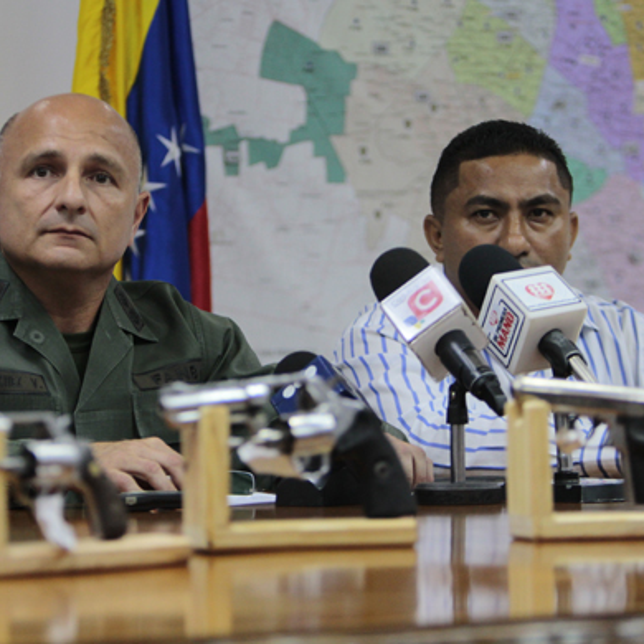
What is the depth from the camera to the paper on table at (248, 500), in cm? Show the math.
Opposite edges: (227, 501), (275, 497)
Actual span across the view: about 4.3 cm
Span in the image = sqrt((275 - 227)^2 + (501 - 497)^2) = 48 px
Focal length: about 2480 px
Depth = focal length * actual span / span in the image = 2480 * 4.3 / 48 = 222.2 cm
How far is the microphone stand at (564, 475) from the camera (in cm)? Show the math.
Opposite edges: (569, 339), (586, 502)
Actual span across the view: about 14.4 cm
Span in the image = sqrt((586 - 569)^2 + (502 - 339)^2) = 164 px
Depth = focal length * actual span / span in the image = 2480 * 14.4 / 164 = 217.8 cm
